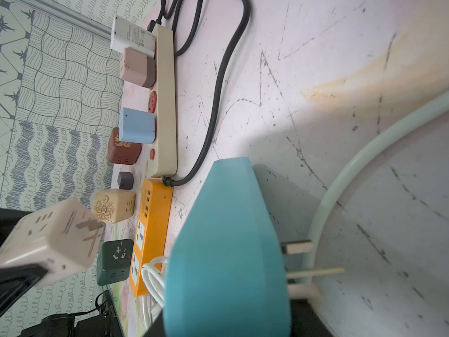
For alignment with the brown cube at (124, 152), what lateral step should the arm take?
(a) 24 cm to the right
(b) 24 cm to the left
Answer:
b
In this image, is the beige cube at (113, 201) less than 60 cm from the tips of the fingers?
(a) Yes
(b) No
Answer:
a
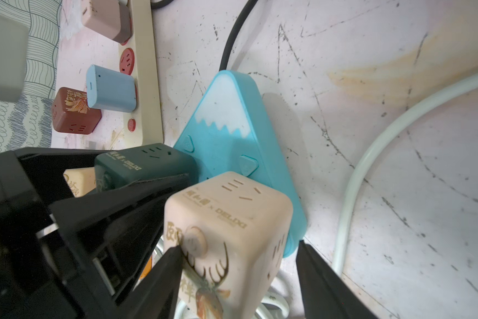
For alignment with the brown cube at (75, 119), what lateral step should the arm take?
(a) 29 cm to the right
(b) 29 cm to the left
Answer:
b
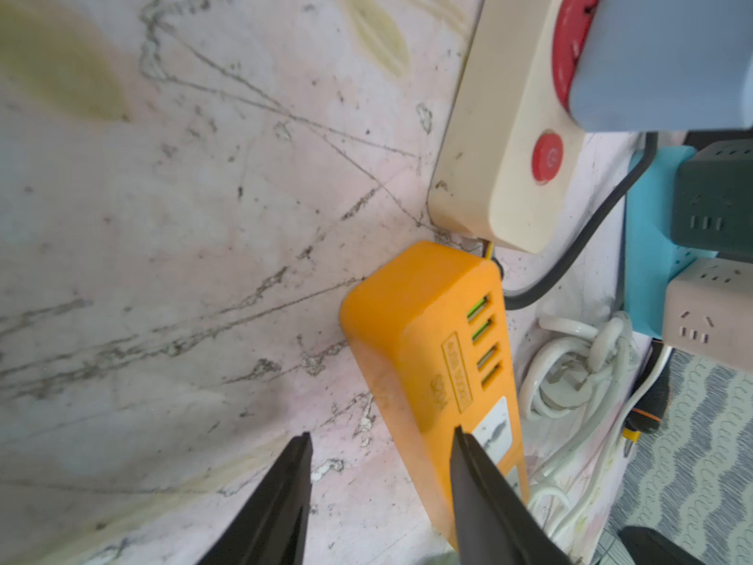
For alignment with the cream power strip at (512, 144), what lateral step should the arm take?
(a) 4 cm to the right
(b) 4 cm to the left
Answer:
a
